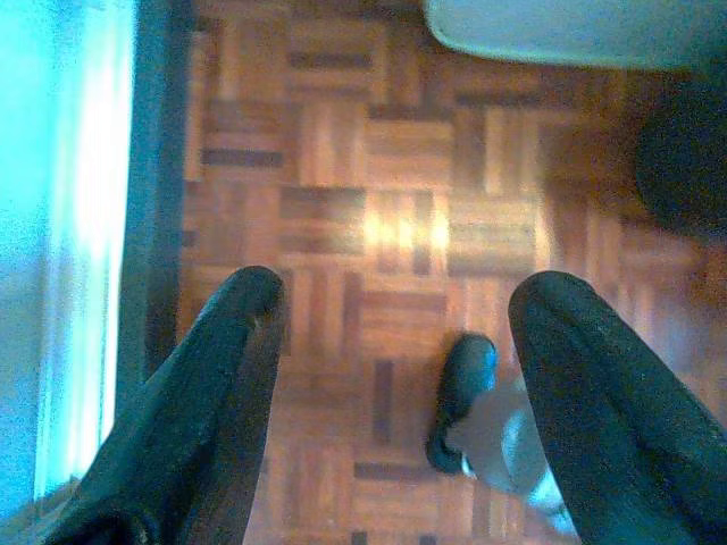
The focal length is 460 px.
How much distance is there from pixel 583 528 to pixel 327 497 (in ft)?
2.100

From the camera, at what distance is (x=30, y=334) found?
491 millimetres

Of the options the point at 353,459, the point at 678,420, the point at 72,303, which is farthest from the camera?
the point at 353,459

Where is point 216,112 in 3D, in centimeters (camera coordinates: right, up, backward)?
(-21.9, 23.5, -66.8)

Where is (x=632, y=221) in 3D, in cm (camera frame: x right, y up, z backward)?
(38.3, 7.4, -65.4)

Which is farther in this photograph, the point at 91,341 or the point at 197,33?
the point at 197,33

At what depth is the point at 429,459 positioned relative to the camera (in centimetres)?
62.3

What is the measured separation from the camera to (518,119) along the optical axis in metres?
0.666

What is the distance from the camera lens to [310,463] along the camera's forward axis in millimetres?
646

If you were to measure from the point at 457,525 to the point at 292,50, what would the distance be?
2.375 ft

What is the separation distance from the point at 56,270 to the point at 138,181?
0.467ft

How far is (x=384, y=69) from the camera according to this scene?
2.194 feet

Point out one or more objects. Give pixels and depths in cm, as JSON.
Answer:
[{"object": "parquet floor", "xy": [375, 170], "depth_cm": 66.6}]

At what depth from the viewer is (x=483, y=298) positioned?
65.5 centimetres

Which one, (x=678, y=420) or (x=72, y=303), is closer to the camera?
(x=678, y=420)

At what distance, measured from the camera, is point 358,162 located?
0.666m

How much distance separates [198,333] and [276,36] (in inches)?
27.77

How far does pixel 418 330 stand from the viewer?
0.654 meters
